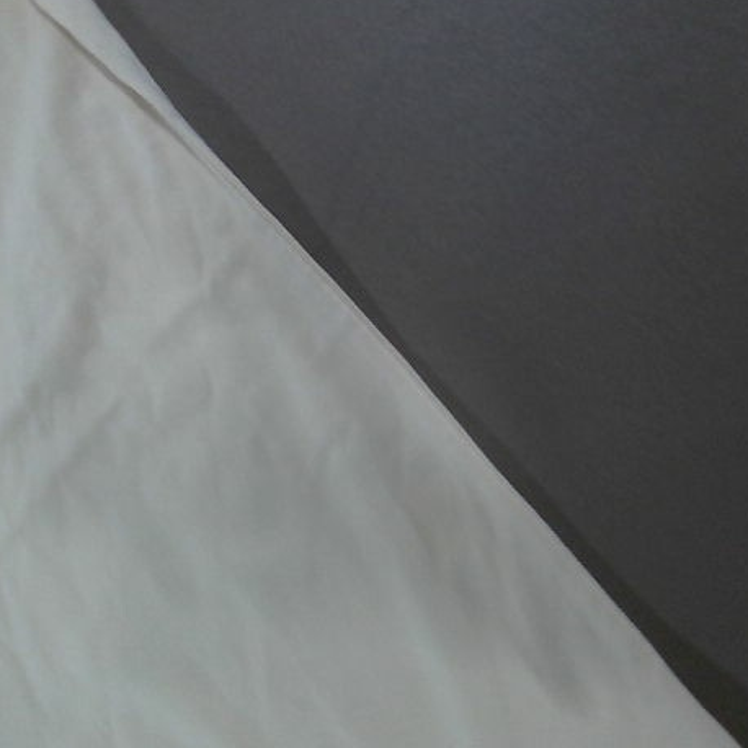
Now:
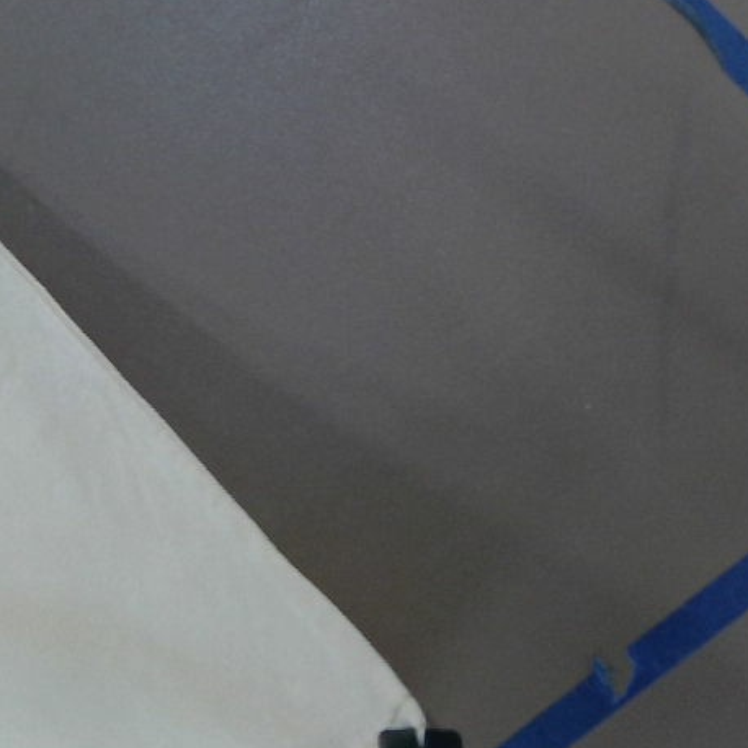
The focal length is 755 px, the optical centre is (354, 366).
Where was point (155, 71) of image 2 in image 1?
[510, 87]
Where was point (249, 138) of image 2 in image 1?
[628, 173]
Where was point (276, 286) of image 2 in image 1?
[655, 359]
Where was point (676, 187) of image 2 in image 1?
out of view
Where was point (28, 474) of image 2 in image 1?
[351, 541]
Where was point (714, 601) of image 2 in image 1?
out of view
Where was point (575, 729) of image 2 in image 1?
out of view
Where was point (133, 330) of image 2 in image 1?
[472, 395]
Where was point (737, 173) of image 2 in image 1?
out of view
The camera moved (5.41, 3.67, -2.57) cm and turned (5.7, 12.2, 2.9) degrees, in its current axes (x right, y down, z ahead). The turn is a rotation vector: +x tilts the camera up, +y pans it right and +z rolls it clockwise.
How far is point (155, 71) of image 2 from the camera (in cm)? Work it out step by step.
In image 1: (510, 87)
Lens distortion: small
Without the rotation = (510, 87) rotated by (-5.7, -12.2, -2.9) degrees = (333, 171)
Disparity in x = 333 - 155 = 178 px
Pixels from centre = 333 - 354 = -21 px
Depth = (focal length × move right - pixels from centre × move ahead) / disparity = (755 × 5.41 - (-21) × (-2.57)) / 178 = (4084.55 - 53.97) / 178 = 4030.58 / 178 = 22.6 cm
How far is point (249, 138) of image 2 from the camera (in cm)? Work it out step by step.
In image 1: (628, 173)
Lens distortion: small
Without the rotation = (628, 173) rotated by (-5.7, -12.2, -2.9) degrees = (446, 250)
Disparity in x = 446 - 249 = 197 px
Pixels from centre = 446 - 354 = 92 px
Depth = (focal length × move right - pixels from centre × move ahead) / disparity = (755 × 5.41 - 92 × (-2.57)) / 197 = (4084.55 - (-236.44)) / 197 = 4320.99 / 197 = 21.9 cm
